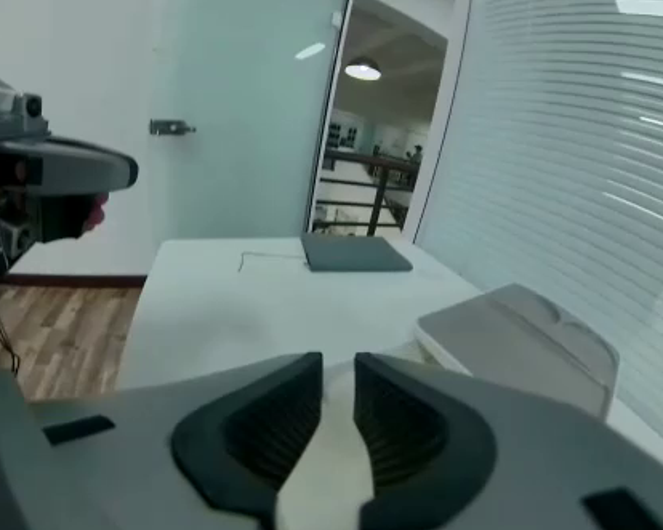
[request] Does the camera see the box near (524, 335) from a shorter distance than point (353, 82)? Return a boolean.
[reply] true
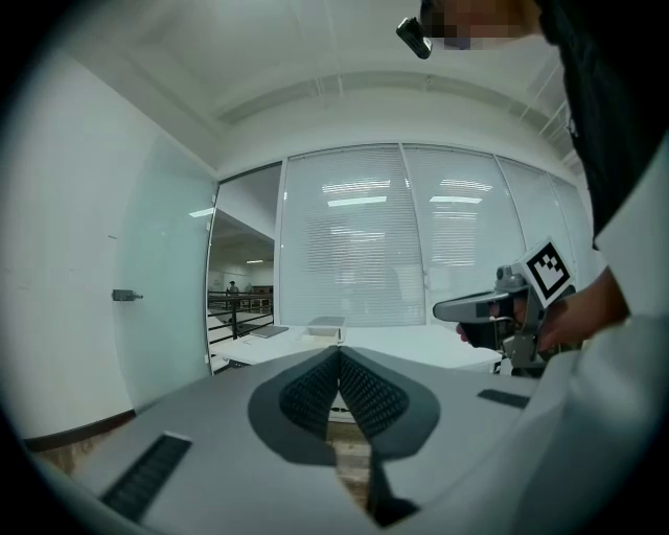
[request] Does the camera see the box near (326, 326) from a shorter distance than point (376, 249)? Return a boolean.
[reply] true
